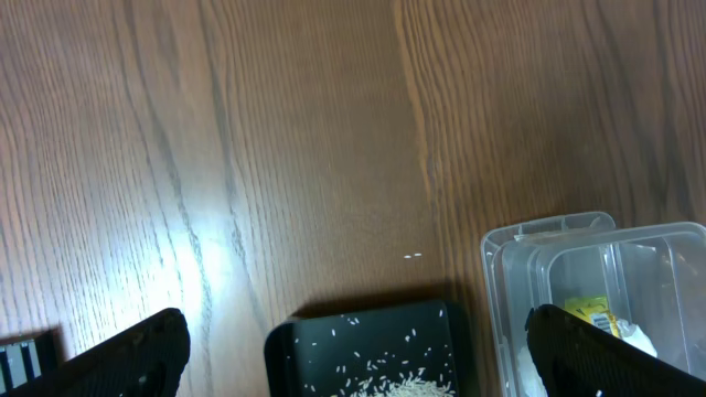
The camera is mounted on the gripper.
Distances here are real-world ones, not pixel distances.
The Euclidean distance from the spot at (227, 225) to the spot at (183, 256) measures 5 centimetres.
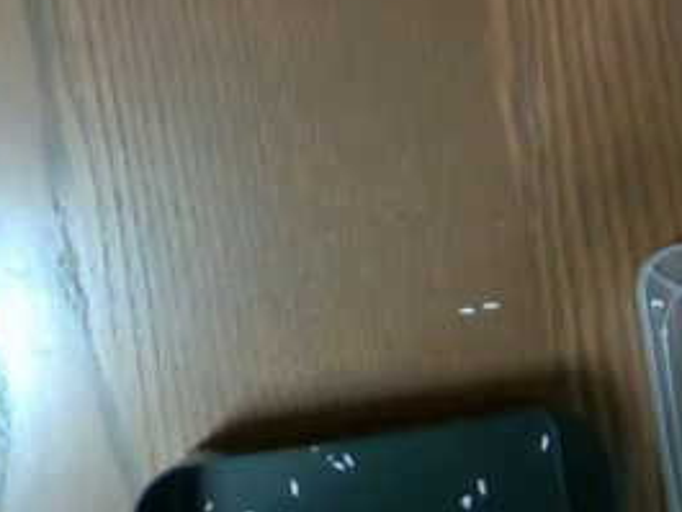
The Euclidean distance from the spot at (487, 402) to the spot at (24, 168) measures 22 centimetres.
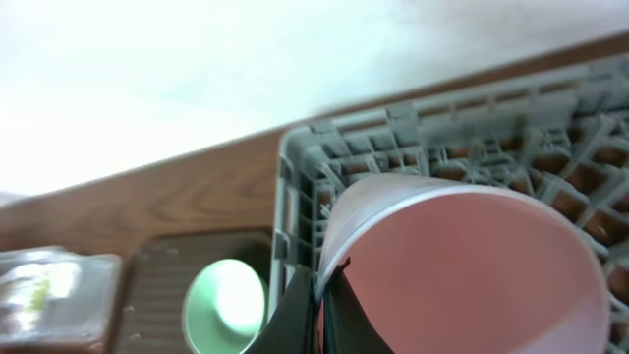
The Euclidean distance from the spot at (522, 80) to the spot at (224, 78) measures 35 centimetres.
